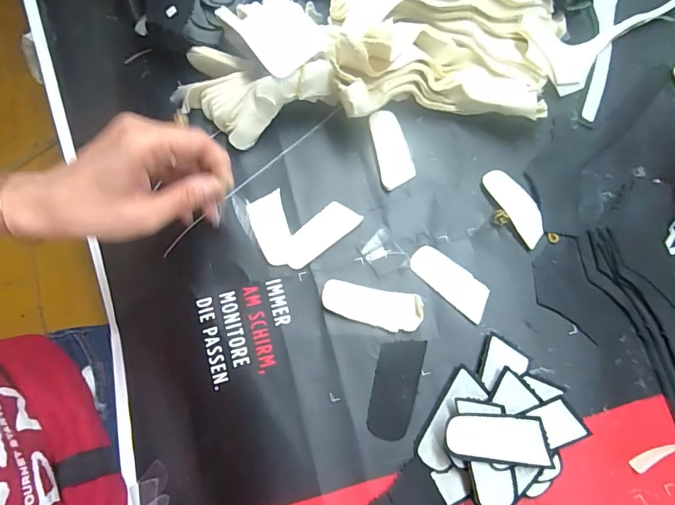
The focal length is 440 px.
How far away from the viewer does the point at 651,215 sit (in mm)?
360

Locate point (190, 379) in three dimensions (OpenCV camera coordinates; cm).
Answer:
(-11.9, 10.3, 34.9)

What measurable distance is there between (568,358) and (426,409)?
0.374ft

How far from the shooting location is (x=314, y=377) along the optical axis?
0.325m

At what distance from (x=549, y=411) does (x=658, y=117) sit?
0.269 m

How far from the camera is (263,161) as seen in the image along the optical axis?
0.376m

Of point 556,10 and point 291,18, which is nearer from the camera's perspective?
point 291,18

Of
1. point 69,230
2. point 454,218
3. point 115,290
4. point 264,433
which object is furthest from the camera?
point 115,290

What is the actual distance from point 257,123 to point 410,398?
24.7cm

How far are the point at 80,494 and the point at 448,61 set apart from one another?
462 mm

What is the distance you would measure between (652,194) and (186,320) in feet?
1.289

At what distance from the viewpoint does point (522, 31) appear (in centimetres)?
36.4

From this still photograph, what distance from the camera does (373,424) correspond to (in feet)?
1.045

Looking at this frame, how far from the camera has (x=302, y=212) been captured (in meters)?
0.358

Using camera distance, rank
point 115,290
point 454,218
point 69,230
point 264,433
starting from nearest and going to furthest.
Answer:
point 69,230
point 264,433
point 454,218
point 115,290

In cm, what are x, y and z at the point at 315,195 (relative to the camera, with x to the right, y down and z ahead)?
(-1.9, -4.6, 36.1)

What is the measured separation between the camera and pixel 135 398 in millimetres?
395

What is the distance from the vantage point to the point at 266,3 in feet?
1.127

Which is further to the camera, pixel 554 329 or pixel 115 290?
pixel 115 290

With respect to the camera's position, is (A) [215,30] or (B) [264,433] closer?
(B) [264,433]

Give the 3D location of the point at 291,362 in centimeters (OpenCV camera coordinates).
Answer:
(-3.5, 8.4, 32.8)

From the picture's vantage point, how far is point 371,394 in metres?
0.324

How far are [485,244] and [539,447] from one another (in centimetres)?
15.3
